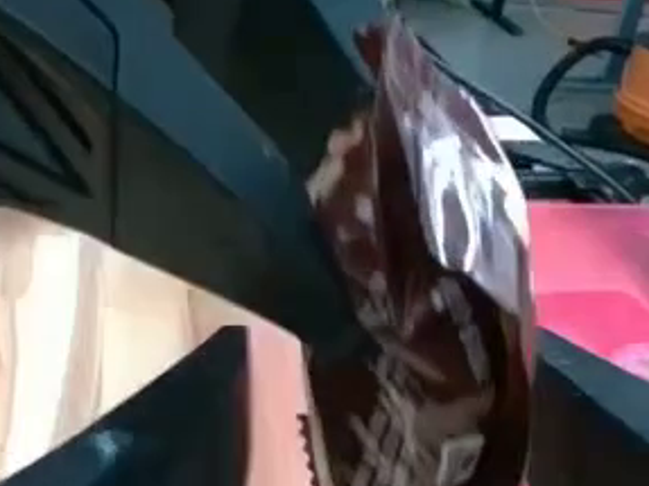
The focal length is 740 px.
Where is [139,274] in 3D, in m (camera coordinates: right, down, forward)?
(-0.123, 0.021, 0.494)

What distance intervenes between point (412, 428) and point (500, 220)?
0.084 feet

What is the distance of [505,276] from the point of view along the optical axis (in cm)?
7.6

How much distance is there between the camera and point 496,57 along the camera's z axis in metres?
3.761

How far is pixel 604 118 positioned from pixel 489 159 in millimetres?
3284

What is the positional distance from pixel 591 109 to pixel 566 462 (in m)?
3.410

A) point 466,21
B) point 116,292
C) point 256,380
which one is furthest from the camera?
point 466,21

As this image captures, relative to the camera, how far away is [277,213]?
0.269 ft

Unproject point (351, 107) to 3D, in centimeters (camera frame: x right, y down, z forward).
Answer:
(0.3, -1.7, 9.4)

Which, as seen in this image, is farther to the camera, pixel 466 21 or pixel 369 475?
pixel 466 21

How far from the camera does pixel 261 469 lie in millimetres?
366

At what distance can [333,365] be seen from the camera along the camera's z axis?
0.092m

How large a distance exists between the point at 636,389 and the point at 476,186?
0.104ft

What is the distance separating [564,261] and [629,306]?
57 millimetres

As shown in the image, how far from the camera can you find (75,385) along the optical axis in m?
0.398

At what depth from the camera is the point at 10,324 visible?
0.435 meters

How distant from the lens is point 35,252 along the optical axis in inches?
19.68

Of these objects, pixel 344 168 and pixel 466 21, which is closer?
pixel 344 168

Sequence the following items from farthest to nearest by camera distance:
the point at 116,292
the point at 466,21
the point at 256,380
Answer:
1. the point at 466,21
2. the point at 116,292
3. the point at 256,380

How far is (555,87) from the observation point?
3.249 meters

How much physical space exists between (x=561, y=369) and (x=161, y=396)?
1.92 inches

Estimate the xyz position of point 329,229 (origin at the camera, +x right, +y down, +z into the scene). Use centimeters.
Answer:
(0.1, -0.2, 8.2)
